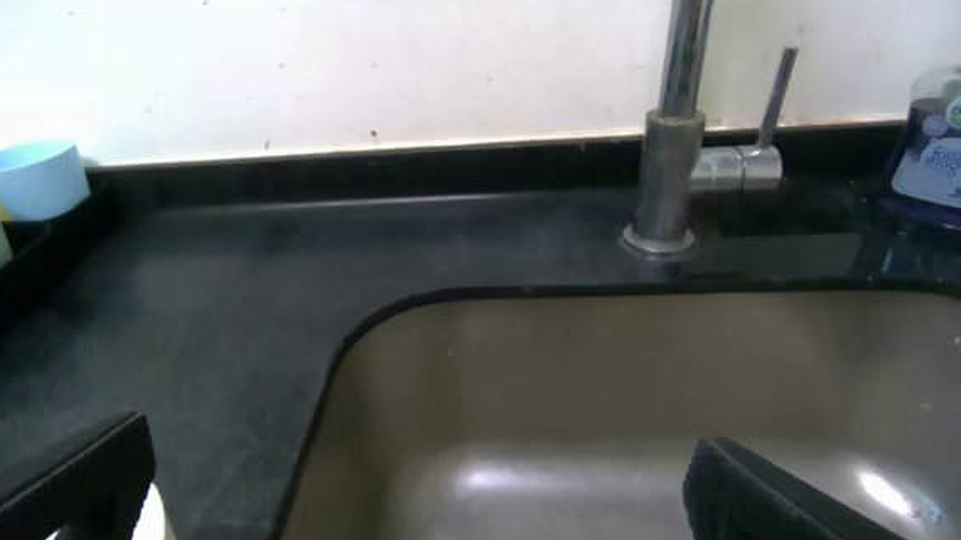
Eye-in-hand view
The camera is separated from the soap bottle by 0.37 m.
From the hand's current position, the faucet is to the right.
I need to move sideways to line up with the soap bottle, and the move is 0.32 m to the right.
